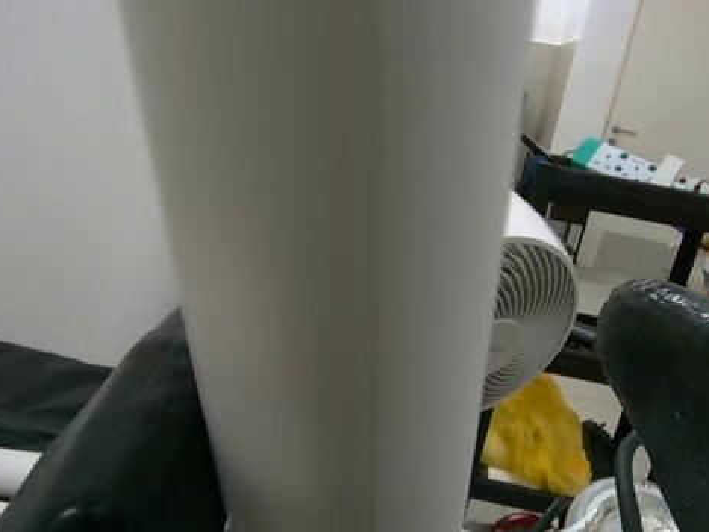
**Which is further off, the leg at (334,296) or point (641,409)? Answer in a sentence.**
Of the leg at (334,296) and point (641,409), the one farther from the camera is point (641,409).

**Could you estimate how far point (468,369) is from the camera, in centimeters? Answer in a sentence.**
From the lens, point (468,369) is about 6.6 centimeters away.

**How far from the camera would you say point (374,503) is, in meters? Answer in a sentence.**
The distance between the lens and point (374,503) is 0.066 meters.

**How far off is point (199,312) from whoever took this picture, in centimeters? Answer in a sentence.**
The distance from the camera to point (199,312) is 6.1 centimeters.

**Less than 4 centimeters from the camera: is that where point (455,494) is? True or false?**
false

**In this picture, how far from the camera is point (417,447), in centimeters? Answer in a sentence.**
Point (417,447) lies at roughly 6.5 centimeters from the camera.

